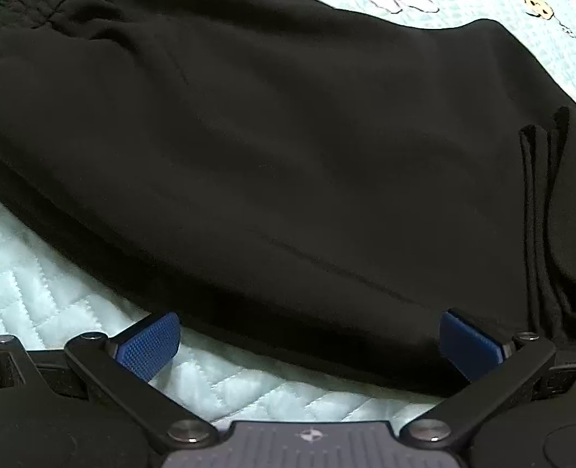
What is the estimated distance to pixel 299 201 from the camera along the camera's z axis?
189 millimetres

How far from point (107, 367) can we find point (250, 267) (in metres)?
0.075

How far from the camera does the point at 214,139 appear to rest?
0.617 ft

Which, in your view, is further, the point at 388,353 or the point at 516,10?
the point at 516,10

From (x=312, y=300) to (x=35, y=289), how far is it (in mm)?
121

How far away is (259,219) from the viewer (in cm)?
17.7

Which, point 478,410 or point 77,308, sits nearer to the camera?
point 478,410

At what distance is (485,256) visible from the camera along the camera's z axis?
8.03 inches

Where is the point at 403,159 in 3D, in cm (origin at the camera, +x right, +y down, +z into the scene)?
(6.4, -4.1, 21.8)

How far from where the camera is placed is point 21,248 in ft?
0.527

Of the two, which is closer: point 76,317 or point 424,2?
point 76,317

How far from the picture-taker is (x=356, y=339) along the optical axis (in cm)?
15.4

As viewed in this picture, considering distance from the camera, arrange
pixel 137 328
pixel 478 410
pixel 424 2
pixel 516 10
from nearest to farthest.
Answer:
pixel 478 410, pixel 137 328, pixel 424 2, pixel 516 10

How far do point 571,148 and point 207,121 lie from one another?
0.810 ft

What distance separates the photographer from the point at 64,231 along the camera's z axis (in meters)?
0.159

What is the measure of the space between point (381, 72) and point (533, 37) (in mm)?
330

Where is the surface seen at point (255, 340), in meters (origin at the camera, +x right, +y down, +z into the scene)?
(-0.014, 0.043, 0.161)

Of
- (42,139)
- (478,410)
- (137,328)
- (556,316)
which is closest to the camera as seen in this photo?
(478,410)

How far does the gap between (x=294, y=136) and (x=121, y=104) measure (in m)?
0.089

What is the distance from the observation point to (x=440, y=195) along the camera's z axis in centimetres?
21.5

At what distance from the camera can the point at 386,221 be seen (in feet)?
0.650

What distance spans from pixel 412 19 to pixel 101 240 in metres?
0.331

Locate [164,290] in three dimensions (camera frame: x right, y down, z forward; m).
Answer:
(-0.050, 0.023, 0.157)
